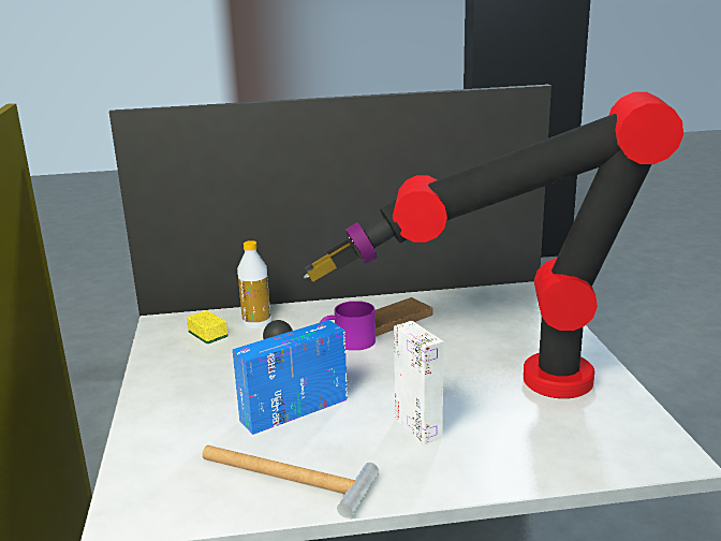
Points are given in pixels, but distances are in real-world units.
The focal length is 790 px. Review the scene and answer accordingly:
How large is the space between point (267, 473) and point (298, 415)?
184mm

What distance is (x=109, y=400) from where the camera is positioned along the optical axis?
2753 mm

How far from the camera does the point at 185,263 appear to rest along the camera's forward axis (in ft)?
6.322

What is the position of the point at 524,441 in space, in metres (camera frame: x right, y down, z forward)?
(0.285, 0.298, 1.375)

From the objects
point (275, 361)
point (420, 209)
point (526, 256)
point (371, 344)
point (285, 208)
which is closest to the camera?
point (275, 361)

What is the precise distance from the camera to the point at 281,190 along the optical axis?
1.895 m

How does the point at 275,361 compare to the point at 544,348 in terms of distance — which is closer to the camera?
the point at 275,361

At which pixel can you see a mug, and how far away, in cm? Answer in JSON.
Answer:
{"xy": [355, 327], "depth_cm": 168.3}

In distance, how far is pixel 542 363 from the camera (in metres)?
1.527

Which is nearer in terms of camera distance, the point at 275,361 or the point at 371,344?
the point at 275,361

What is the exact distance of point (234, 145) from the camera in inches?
72.35

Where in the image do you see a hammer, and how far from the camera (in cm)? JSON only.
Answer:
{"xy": [302, 476], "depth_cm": 126.8}

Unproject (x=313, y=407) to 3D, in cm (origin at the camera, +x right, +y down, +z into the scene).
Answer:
(-8.8, 25.7, 147.5)

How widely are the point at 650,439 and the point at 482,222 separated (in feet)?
2.562

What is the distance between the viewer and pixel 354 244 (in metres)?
1.509

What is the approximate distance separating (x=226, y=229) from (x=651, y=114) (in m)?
1.024

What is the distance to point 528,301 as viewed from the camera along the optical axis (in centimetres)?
191.5

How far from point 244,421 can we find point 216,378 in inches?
7.83

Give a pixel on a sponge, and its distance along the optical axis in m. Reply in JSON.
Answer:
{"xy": [207, 326], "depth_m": 1.742}

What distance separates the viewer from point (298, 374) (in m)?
1.432

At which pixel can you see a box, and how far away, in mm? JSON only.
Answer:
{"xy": [290, 376], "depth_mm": 1422}
